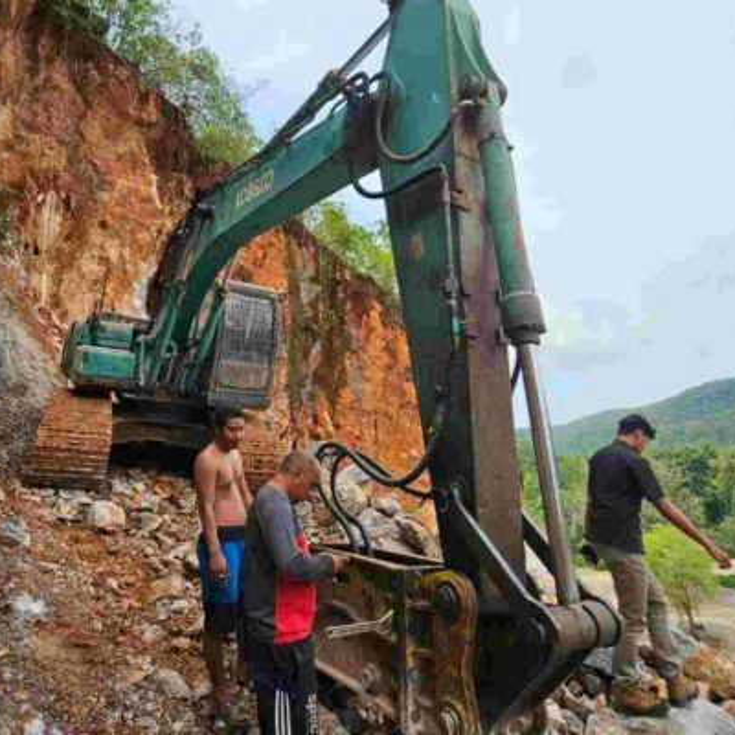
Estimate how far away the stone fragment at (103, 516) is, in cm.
489.5
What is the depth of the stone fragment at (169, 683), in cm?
317.8
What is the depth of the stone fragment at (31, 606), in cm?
354.5
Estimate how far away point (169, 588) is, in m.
4.15
